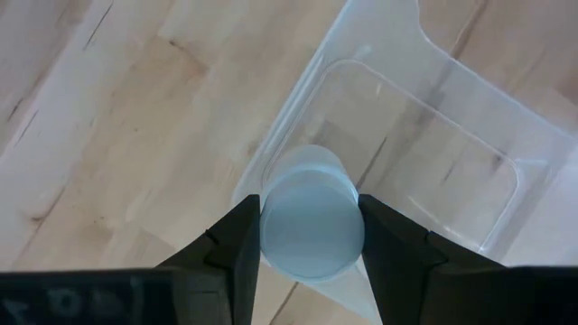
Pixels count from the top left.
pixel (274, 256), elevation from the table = 117 millimetres
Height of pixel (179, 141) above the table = 0 millimetres
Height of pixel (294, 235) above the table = 117 millimetres
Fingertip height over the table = 104 millimetres
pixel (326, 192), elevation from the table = 119 millimetres
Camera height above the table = 211 millimetres
